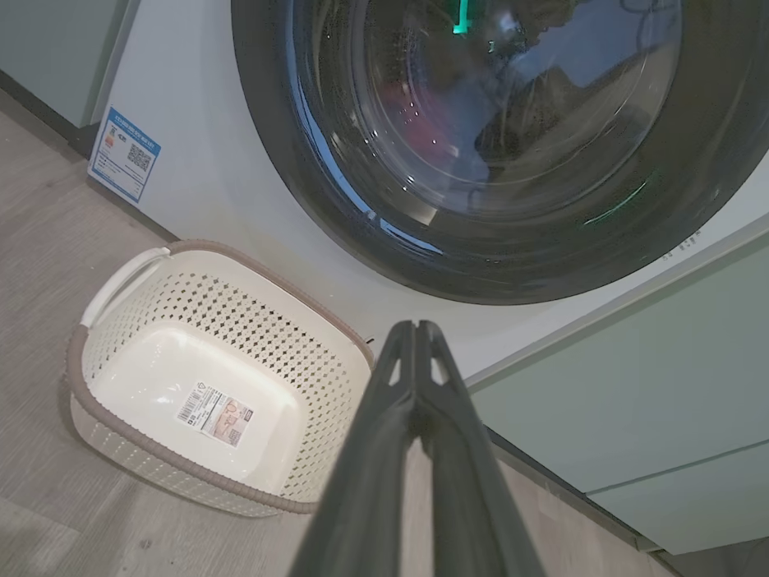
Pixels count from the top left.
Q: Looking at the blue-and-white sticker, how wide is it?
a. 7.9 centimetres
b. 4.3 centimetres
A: a
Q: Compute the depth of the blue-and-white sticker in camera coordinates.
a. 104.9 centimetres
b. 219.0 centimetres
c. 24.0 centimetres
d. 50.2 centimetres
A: d
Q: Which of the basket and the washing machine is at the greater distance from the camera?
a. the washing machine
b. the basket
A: b
